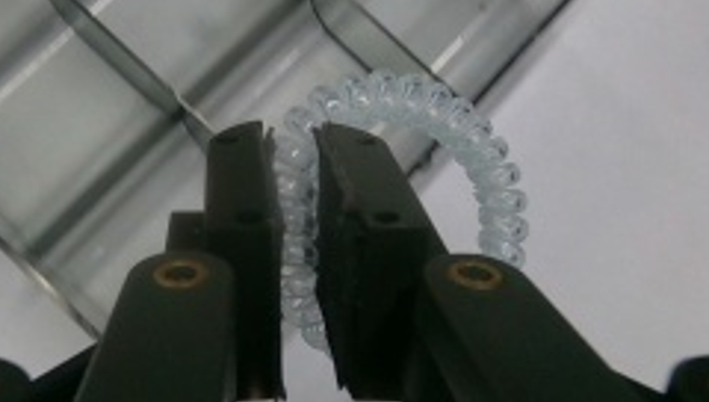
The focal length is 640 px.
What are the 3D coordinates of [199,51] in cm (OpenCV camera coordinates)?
(-5.1, -4.9, 20.8)

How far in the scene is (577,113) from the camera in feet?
0.784

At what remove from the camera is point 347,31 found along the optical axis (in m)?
0.222

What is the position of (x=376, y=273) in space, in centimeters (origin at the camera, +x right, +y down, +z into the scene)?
(0.3, 0.9, 8.5)

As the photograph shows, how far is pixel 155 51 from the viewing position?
0.204m

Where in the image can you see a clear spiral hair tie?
(485,172)

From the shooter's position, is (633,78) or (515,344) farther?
(633,78)

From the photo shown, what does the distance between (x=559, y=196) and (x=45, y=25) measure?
18.0cm

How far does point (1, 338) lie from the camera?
175 mm

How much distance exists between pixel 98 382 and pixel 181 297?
0.017m

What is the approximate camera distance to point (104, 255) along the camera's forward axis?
0.615 ft

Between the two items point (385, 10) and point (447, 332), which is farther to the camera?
point (385, 10)

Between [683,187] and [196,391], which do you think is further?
[683,187]

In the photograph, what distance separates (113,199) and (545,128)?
0.147 m

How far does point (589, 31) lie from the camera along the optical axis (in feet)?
0.809

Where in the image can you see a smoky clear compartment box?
[116,45]

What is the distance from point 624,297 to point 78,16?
0.203 m

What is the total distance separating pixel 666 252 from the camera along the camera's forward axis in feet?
0.777

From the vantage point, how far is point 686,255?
239mm
